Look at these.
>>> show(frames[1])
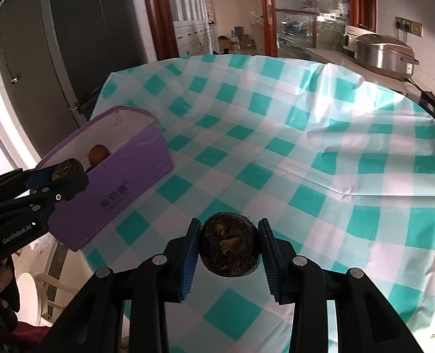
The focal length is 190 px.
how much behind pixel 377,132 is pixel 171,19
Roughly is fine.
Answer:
29 inches
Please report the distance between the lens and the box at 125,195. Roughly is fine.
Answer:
13 inches
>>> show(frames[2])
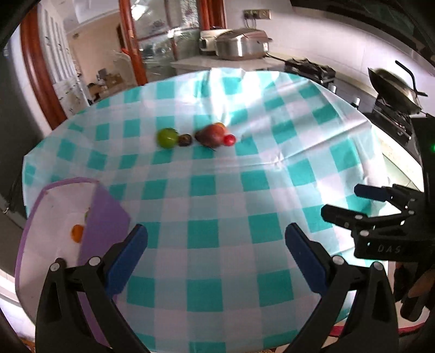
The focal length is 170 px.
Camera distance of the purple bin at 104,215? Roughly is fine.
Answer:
9 inches
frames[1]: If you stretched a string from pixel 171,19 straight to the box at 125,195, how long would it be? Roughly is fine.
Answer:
54 inches
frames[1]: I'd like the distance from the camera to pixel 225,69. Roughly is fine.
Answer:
20 inches
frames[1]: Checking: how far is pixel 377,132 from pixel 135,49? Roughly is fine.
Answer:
54 inches
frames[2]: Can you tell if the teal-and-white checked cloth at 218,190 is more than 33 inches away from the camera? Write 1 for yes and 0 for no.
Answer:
0
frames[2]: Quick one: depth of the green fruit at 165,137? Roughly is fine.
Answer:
17 inches
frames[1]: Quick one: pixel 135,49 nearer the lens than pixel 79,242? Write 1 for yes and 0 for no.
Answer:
0
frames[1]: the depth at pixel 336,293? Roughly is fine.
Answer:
2 inches
